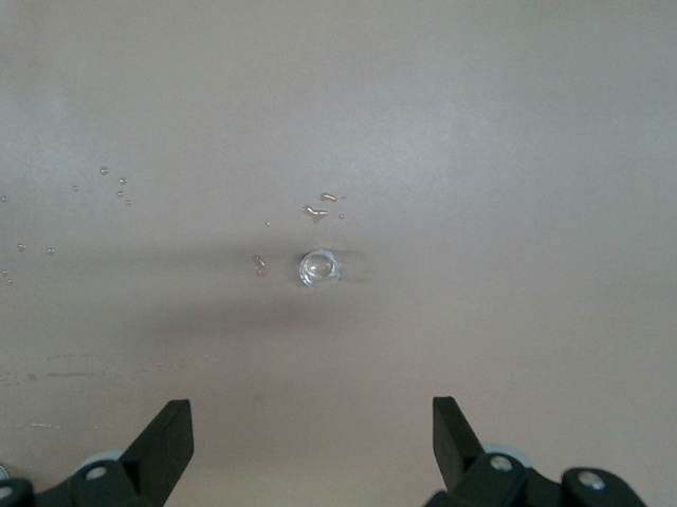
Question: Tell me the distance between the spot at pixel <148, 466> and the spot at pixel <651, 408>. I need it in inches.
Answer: 30.7 in

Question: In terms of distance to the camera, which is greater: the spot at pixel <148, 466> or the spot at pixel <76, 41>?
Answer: The spot at pixel <76, 41>

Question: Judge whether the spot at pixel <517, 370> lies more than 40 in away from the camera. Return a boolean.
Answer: False

